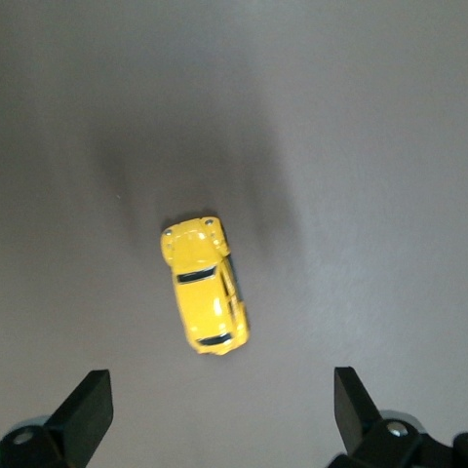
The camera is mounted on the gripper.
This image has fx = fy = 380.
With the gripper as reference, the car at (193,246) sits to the left.
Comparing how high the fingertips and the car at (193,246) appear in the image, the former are lower.
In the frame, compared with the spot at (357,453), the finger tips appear higher.
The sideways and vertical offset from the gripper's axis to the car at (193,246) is 2.7 cm left and 4.1 cm up.
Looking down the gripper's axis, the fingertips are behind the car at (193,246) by 10.3 cm.
